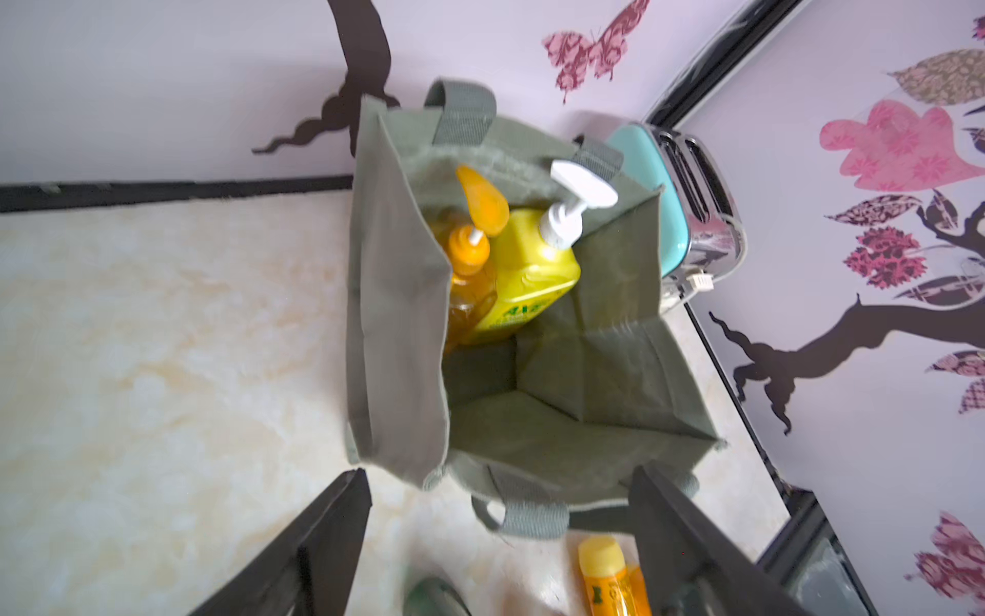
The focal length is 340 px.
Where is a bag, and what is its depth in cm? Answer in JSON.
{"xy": [545, 411], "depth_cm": 42.0}
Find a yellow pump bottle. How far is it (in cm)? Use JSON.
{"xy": [467, 242], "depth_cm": 25.9}
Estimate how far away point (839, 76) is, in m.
0.521
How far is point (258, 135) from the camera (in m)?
0.420
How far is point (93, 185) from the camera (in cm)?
37.8
